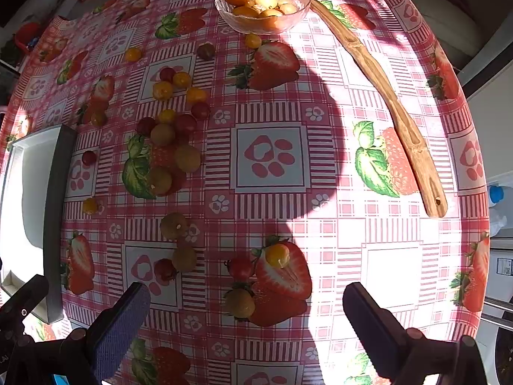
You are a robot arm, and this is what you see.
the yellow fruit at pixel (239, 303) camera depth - 19.4 cm.
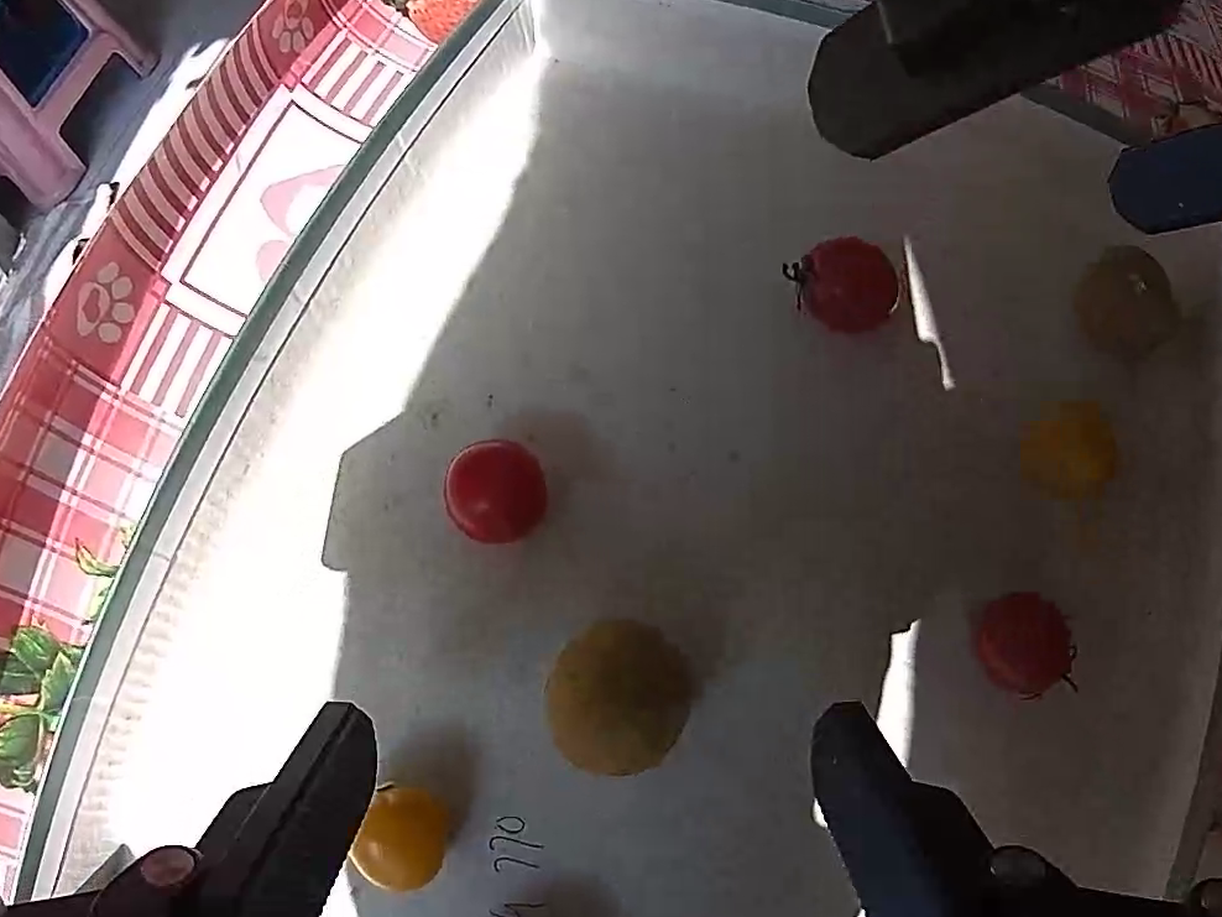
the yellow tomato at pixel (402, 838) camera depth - 12.7 cm.
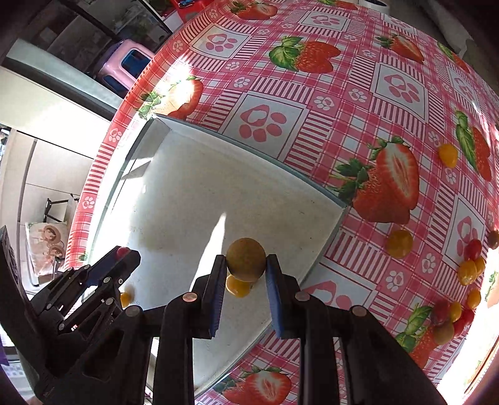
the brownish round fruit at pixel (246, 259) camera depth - 11.1 cm.
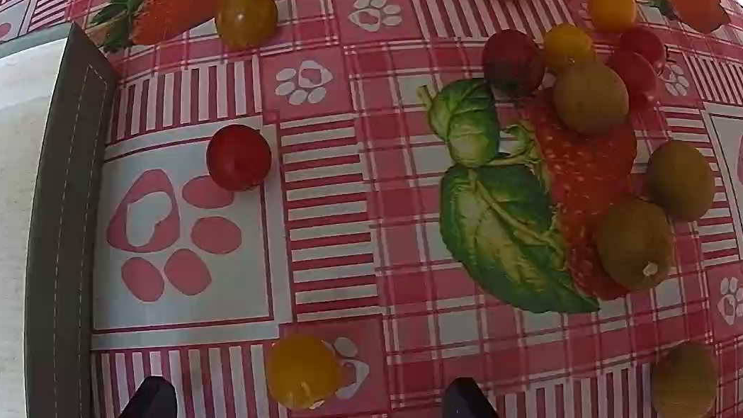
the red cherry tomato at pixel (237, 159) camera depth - 12.2 cm.
